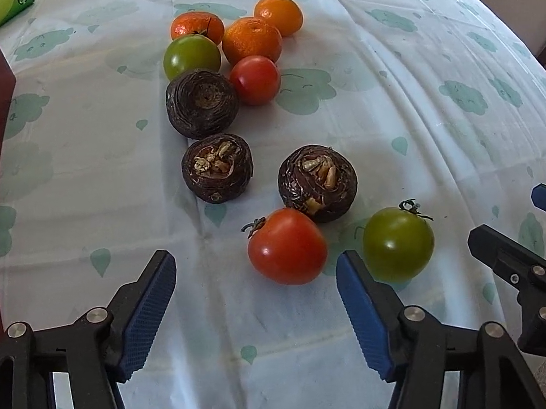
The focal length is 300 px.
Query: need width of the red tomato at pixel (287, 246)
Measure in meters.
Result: Approximately 0.034 m.
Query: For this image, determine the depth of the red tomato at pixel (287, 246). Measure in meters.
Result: Maybe 0.116 m.
